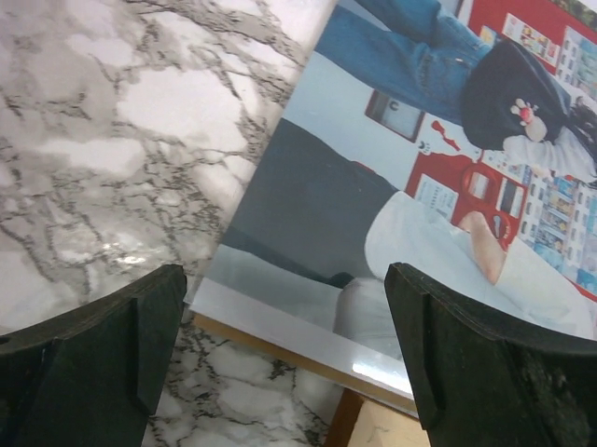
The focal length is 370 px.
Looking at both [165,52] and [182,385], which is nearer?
[182,385]

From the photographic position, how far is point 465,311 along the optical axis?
0.09m

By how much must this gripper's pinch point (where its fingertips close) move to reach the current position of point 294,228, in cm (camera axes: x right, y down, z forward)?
(0.3, -1.8, 1.8)

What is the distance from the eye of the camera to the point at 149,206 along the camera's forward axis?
0.16 m

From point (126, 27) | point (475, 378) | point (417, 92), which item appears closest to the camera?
point (475, 378)

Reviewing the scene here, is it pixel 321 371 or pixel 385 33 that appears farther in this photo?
pixel 385 33

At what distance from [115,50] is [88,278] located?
4.06 inches

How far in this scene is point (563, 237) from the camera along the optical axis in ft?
0.69

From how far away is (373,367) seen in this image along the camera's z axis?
6.49 inches

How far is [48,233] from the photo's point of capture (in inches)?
5.71

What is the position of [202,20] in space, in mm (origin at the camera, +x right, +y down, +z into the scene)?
(-48, -101, 179)

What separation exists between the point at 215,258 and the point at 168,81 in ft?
0.28

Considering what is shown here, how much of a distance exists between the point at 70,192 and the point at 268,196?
82 millimetres

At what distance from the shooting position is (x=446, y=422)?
9.3 cm

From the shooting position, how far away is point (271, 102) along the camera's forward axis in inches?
7.13

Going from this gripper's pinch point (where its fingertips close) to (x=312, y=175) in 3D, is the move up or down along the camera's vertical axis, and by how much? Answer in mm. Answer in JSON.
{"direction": "up", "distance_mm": 43}

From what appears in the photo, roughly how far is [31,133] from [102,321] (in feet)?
0.35

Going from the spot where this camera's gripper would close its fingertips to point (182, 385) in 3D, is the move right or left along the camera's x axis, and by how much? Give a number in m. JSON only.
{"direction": "left", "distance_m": 0.042}

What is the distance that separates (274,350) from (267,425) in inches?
1.25

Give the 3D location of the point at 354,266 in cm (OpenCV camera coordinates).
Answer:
(2.5, 1.9, 17.2)

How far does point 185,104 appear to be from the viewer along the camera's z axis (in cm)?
16.9

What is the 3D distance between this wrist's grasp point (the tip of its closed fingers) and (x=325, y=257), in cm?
2.7

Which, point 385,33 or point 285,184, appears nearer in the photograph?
point 285,184

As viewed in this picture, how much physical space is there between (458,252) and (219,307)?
122mm

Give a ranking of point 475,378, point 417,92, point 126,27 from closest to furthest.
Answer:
point 475,378 → point 126,27 → point 417,92

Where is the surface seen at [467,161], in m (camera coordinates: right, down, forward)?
(0.092, -0.035, 0.201)

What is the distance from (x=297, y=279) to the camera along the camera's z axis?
0.16m
